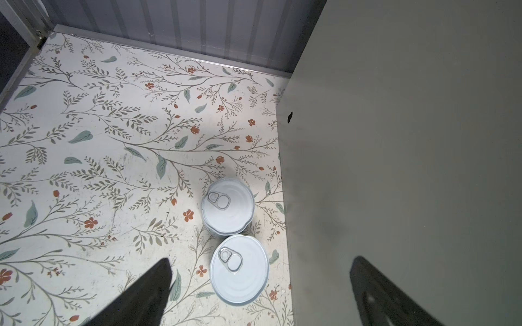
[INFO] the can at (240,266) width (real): 0.074 m
